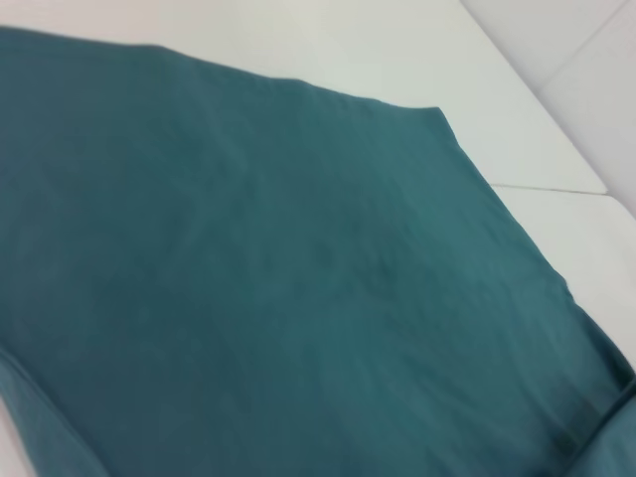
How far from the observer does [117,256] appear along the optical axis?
1.066ft

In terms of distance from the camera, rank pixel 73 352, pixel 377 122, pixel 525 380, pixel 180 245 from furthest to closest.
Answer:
pixel 377 122
pixel 525 380
pixel 180 245
pixel 73 352

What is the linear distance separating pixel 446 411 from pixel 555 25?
29.67 inches

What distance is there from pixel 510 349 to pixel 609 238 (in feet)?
1.165

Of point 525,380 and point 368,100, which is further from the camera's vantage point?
point 368,100

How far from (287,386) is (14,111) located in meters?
0.220

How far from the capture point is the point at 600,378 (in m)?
0.522

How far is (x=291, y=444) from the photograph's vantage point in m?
0.309

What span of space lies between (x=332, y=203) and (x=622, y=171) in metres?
0.585

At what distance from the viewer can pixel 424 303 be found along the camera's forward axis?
449 mm

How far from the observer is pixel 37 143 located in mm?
344

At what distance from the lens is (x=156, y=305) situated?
31.6 cm

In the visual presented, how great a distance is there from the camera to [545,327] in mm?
525

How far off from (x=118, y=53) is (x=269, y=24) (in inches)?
8.17

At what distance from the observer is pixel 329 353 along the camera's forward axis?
14.33 inches

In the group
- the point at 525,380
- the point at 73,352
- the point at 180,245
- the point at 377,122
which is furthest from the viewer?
the point at 377,122

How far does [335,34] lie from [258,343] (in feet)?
1.458

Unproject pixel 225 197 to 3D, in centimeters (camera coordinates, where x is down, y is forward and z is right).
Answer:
(-3.0, 40.2, -5.7)

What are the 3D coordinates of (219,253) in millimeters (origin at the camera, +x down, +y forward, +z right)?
(7, 366, -56)

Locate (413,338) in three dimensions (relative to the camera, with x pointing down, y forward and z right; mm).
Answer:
(66, 416, 70)

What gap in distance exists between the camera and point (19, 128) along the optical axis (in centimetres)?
34.4

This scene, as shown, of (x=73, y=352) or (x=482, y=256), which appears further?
(x=482, y=256)

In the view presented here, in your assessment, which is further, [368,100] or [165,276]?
[368,100]
